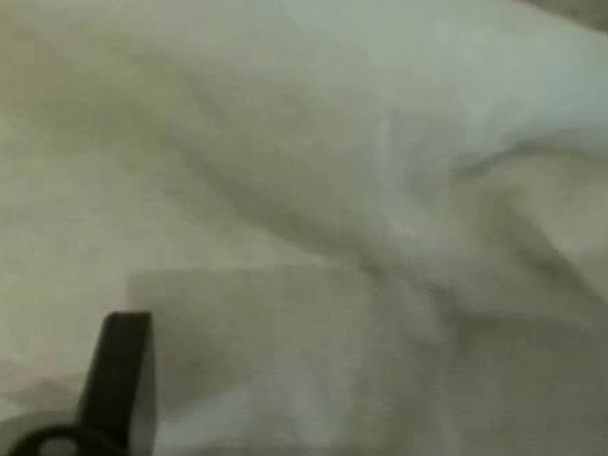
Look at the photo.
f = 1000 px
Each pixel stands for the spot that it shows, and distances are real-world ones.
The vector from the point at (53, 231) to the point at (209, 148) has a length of 3 centimeters.
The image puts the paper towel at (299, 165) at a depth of 15 centimeters.
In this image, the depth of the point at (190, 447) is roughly 16 centimeters.
